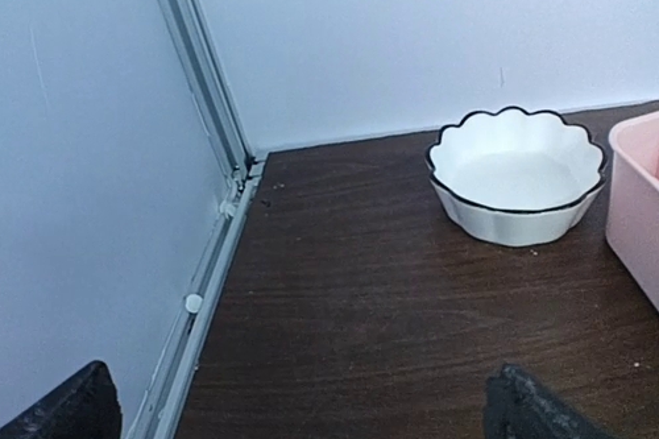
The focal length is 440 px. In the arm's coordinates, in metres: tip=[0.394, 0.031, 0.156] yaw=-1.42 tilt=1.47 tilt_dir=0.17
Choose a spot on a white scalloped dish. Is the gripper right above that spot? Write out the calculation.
White scalloped dish: pixel (515, 174)
Where the gripper would land: below the picture
Error right in the picture ~ 0.155 m
Error up in the picture ~ 0.238 m
Picture right, in the arm's axes = (cos(yaw), sin(yaw)) = (cos(-1.42), sin(-1.42)) = (0.150, -0.989)
Picture up, in the arm's axes = (-sin(yaw), cos(yaw)) = (0.989, 0.150)
Move = error right * picture right + error up * picture up = 0.155 * (0.150, -0.989) + 0.238 * (0.989, 0.150) = (0.259, -0.118) m
New position = tip + move = (0.394, 0.031) + (0.259, -0.118) = (0.653, -0.087) m
Distance to move = sqrt(0.259**2 + (-0.118)**2) = 0.285 m
Lined up (within 0.02 m)? 0.285 >= 0.02, so no
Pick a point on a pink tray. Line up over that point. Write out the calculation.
Pink tray: pixel (657, 237)
Where the gripper would land: below the picture
Error right in the picture ~ 0.186 m
Error up in the picture ~ 0.093 m
Picture right, in the arm's axes = (cos(yaw), sin(yaw)) = (cos(-1.42), sin(-1.42)) = (0.150, -0.989)
Picture up, in the arm's axes = (-sin(yaw), cos(yaw)) = (0.989, 0.150)
Move = error right * picture right + error up * picture up = 0.186 * (0.150, -0.989) + 0.093 * (0.989, 0.150) = (0.120, -0.170) m
New position = tip + move = (0.394, 0.031) + (0.120, -0.170) = (0.514, -0.139) m
Distance to move = sqrt(0.120**2 + (-0.170)**2) = 0.208 m
Lined up to begin with (within 0.02 m)? 0.208 >= 0.02, so no
